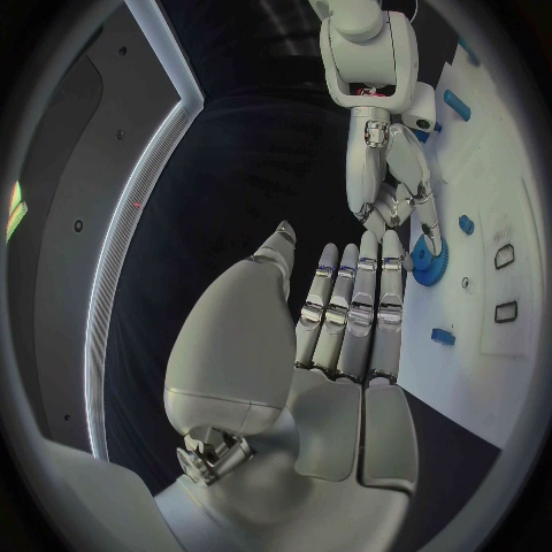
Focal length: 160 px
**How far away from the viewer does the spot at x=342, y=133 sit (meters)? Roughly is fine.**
0.69

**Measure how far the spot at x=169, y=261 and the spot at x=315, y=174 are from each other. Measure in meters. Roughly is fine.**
0.81

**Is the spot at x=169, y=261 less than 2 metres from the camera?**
yes

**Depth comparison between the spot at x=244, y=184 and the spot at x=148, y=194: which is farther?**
spot at x=148, y=194

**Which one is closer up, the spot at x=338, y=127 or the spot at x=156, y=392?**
spot at x=156, y=392

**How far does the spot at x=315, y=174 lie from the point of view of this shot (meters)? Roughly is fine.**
0.66

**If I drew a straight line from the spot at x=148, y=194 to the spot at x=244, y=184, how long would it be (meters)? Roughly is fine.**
0.85

